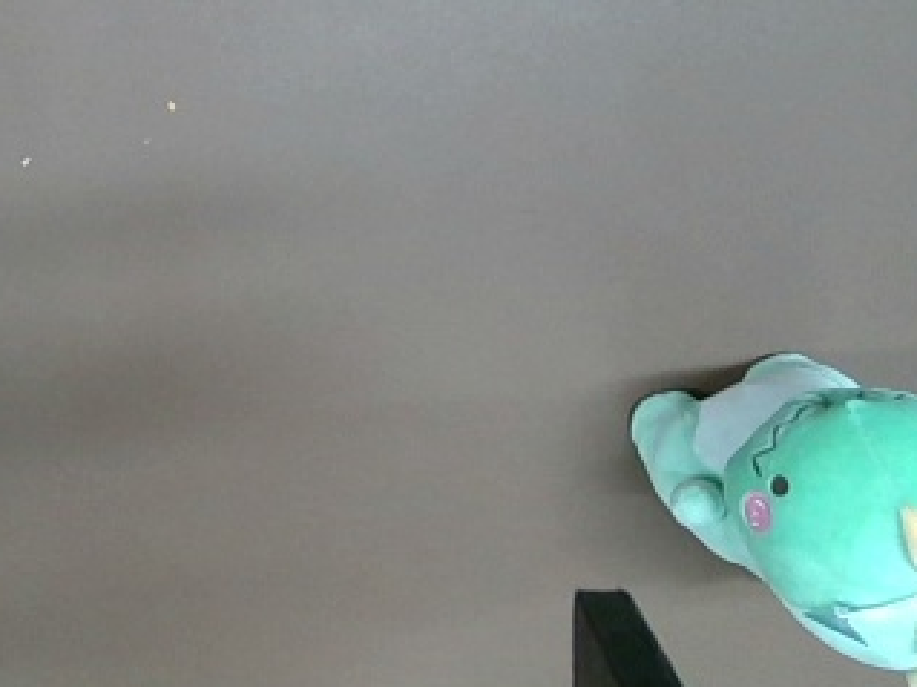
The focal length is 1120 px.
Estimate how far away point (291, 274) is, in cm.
58.7
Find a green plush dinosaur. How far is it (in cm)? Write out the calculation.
Pixel: (835, 487)
Endpoints: (762, 580), (916, 397)
Size in pixels = √((916 - 762)² + (580 - 397)²) = 239 px
Physical size ≈ 9.8 cm
Depth = focal length × physical size / size in pixels = 1120 × 9.8 / 239 = 45.9 cm
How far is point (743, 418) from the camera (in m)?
0.517
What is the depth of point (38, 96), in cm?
57.0
